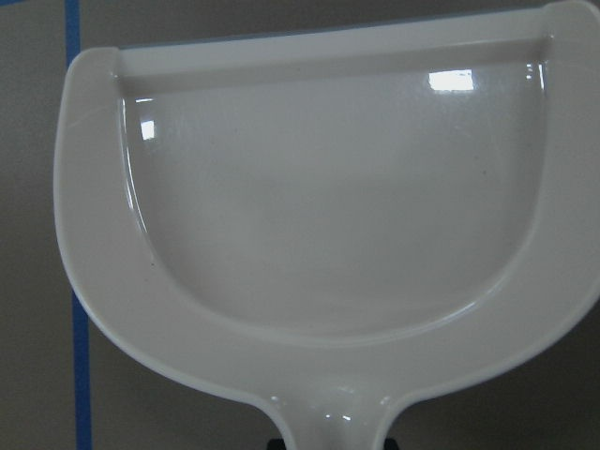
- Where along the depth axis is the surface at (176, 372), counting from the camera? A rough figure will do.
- 17 cm.
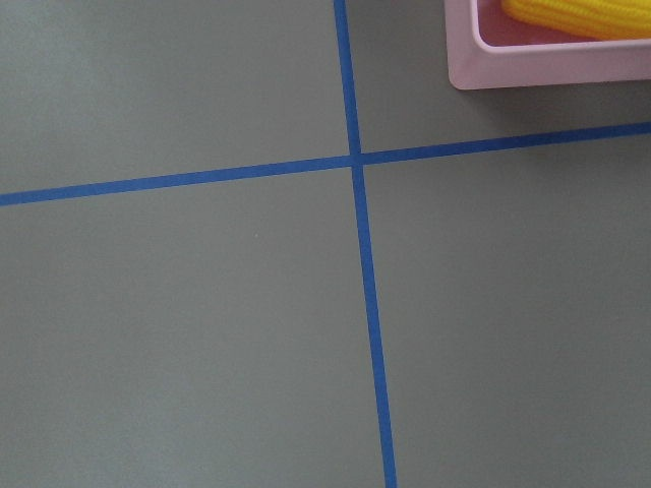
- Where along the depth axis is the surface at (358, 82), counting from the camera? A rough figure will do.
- 40 cm.
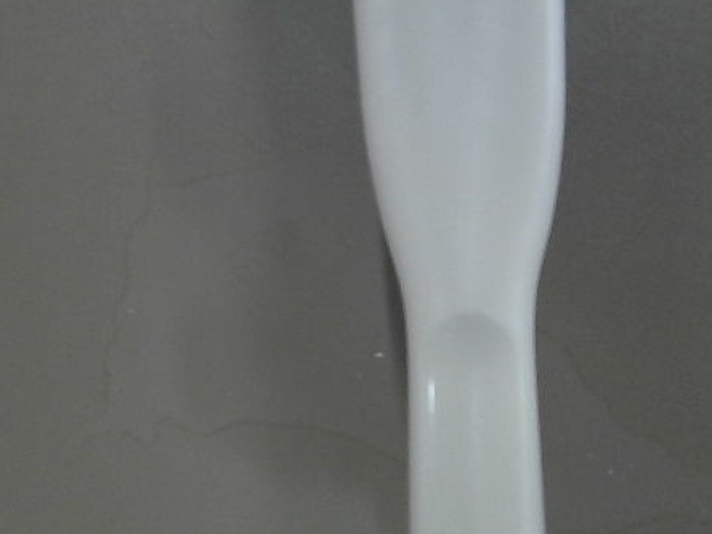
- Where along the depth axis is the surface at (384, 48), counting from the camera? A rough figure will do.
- 13 cm.
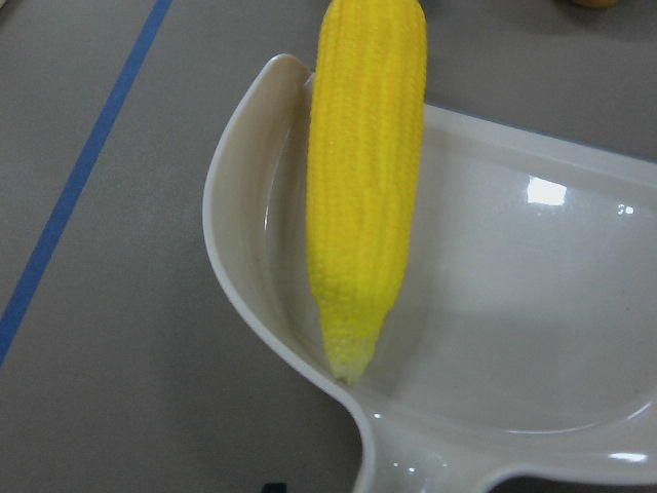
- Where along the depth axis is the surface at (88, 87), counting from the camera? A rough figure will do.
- 28 cm.
